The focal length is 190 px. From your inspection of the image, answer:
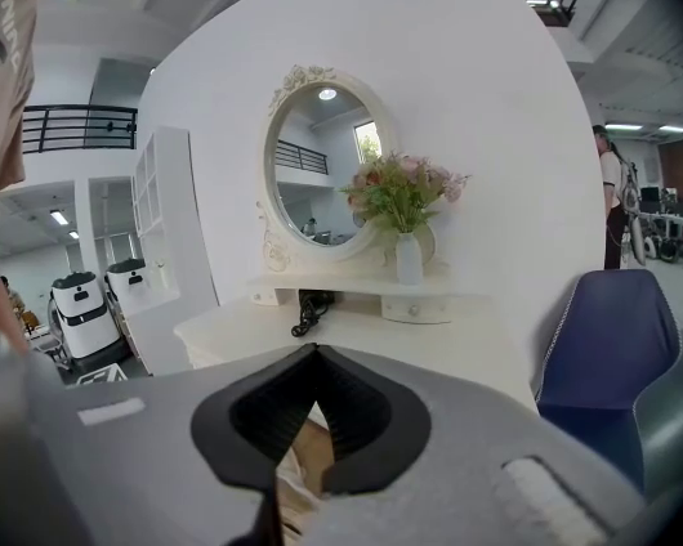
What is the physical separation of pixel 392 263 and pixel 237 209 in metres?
0.757

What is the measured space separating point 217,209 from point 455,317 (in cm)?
117.5

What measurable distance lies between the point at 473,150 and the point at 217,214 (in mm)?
1178

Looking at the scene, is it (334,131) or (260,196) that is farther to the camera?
(260,196)

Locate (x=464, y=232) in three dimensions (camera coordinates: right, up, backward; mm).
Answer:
(330, 101, -480)

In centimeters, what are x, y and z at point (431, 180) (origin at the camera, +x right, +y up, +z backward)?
(18.6, 18.2, -36.0)

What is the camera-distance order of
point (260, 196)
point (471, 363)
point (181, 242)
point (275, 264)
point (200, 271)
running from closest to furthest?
point (471, 363) → point (260, 196) → point (275, 264) → point (181, 242) → point (200, 271)

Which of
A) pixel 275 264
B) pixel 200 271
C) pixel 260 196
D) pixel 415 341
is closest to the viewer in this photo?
pixel 415 341

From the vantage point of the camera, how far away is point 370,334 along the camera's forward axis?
0.464 meters

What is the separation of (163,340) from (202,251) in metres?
0.614

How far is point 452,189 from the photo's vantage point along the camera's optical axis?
1.176ft

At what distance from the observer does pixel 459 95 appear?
36.5cm

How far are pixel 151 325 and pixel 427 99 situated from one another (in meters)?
1.574

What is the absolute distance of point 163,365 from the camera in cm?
84.0

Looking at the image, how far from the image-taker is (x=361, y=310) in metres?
0.583

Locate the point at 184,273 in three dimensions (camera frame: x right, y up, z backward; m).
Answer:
(-0.961, -0.025, -0.993)

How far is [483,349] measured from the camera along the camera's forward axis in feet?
1.087

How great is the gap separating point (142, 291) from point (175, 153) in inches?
51.19

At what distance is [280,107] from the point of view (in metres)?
0.542

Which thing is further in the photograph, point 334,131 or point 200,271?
point 200,271

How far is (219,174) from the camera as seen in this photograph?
84.3cm

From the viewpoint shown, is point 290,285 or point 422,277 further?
point 290,285

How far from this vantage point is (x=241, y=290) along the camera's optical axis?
1004mm
